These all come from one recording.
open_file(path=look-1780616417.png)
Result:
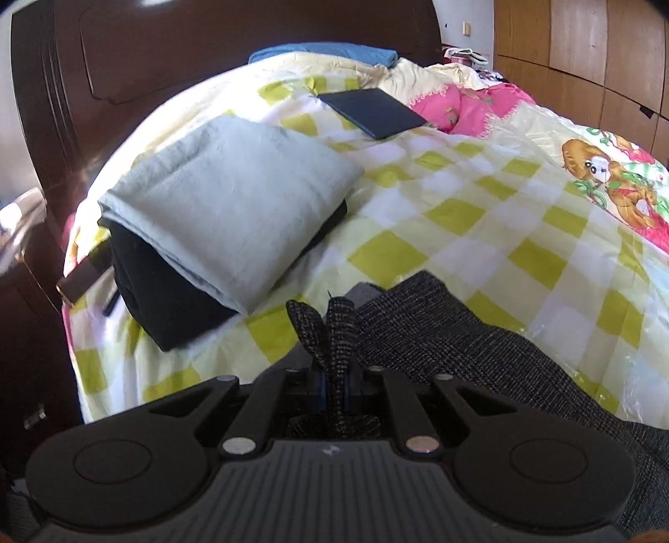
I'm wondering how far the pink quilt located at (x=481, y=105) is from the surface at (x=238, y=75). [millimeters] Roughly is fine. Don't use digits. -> Five hundred sixty-eight millimetres.
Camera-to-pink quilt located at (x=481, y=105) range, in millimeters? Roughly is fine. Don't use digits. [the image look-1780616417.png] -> Six hundred sixteen millimetres.
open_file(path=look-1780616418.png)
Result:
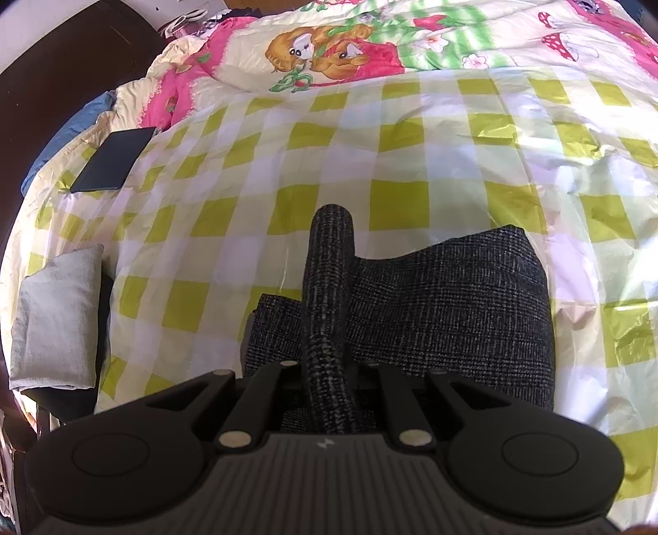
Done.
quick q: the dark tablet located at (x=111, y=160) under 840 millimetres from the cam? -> Yes.
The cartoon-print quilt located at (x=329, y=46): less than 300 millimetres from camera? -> No.
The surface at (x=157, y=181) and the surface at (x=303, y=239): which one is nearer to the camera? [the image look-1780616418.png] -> The surface at (x=303, y=239).
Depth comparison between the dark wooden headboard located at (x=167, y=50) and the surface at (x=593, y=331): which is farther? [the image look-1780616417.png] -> The dark wooden headboard located at (x=167, y=50).
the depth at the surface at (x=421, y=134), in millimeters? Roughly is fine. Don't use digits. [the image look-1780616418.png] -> Three hundred four millimetres.
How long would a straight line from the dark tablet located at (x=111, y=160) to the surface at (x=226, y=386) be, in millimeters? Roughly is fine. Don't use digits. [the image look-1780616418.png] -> Seven hundred forty-six millimetres.
